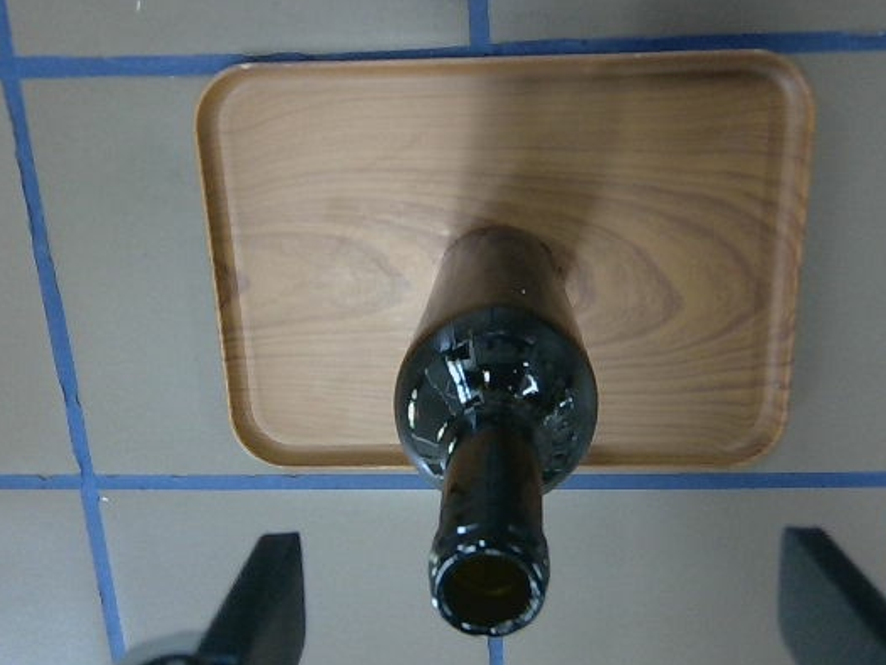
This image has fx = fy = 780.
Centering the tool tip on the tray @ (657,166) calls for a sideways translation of 8.0 cm right.
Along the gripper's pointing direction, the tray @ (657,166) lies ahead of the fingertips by 25.6 cm.
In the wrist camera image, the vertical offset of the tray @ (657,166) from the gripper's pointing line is 8.3 cm up.
